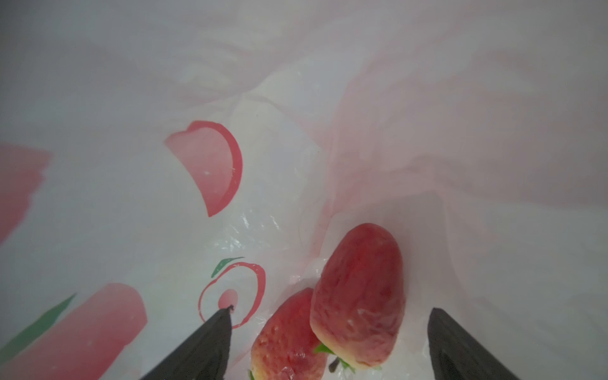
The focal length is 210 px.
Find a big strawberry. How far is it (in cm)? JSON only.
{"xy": [357, 310], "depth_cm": 10.4}
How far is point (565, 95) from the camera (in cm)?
9.9
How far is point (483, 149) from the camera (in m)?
0.116
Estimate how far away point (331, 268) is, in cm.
11.6
